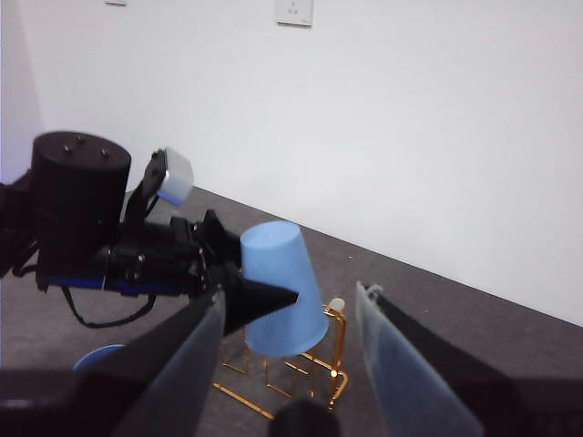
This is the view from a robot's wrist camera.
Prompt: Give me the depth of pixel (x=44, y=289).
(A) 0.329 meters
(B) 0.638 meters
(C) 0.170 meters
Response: A

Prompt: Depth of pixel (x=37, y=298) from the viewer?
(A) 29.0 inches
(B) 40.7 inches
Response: A

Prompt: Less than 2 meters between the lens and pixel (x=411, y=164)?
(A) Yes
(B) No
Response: A

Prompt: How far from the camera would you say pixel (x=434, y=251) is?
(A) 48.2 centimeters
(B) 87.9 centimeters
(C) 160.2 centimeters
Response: B

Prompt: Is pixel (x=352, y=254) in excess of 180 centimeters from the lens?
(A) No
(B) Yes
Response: A

